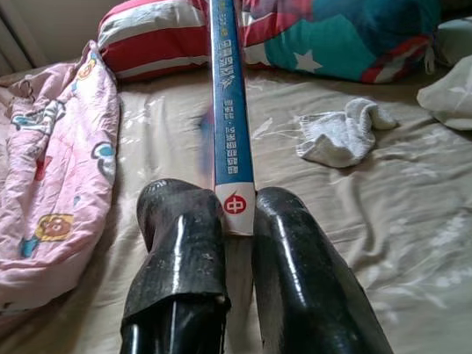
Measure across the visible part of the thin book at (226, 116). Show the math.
Physical span ~ 1.0 cm
Opposite edges: (212, 118), (246, 115)
Apparent span = sqrt((246 - 212)**2 + (118 - 115)**2) = 34 px
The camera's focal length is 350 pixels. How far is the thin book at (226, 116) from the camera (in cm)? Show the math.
Depth = focal length * physical span / apparent span = 350 * 1.0 / 34 = 10.3 cm
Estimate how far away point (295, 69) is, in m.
0.826
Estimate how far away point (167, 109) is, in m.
0.865
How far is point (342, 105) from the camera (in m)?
0.719
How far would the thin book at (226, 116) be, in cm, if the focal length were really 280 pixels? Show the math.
Depth = focal length * physical span / apparent span = 280 * 1.0 / 34 = 8.2 cm
